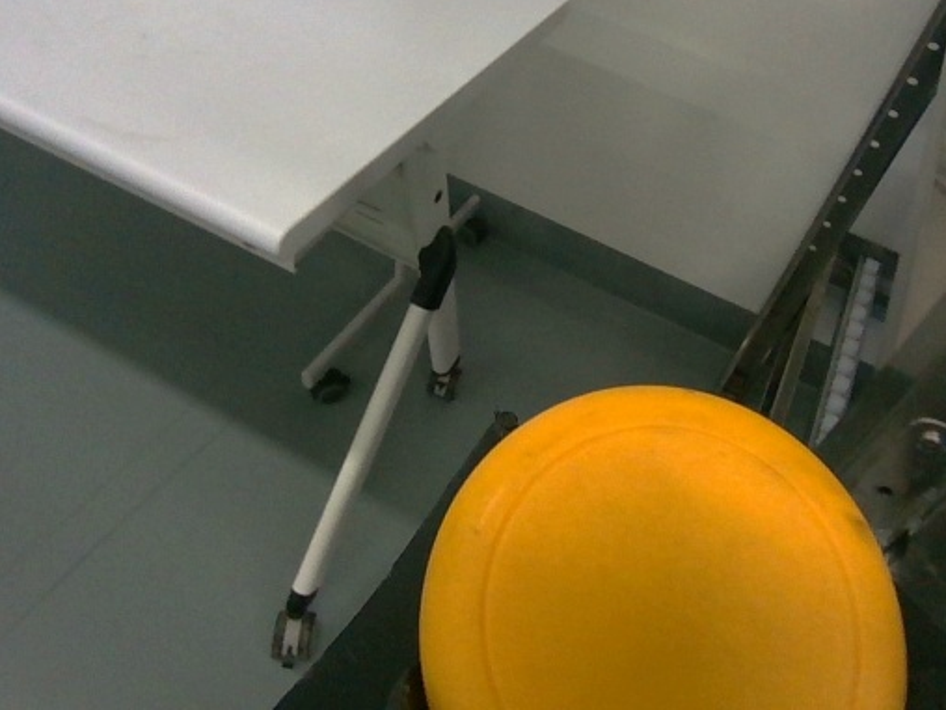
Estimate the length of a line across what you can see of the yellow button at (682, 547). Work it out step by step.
True size ≈ 3.9 cm
Edges: (432, 547), (878, 547)
Size in pixels = 878 − 432 = 446 px
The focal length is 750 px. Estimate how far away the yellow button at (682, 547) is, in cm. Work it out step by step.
Depth = focal length × true size / size in pixels = 750 × 3.9 / 446 = 6.6 cm
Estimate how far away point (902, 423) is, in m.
0.398
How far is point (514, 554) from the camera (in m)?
0.063
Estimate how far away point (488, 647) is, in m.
0.062
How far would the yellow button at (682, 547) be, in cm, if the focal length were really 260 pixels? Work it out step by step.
Depth = focal length × true size / size in pixels = 260 × 3.9 / 446 = 2.3 cm
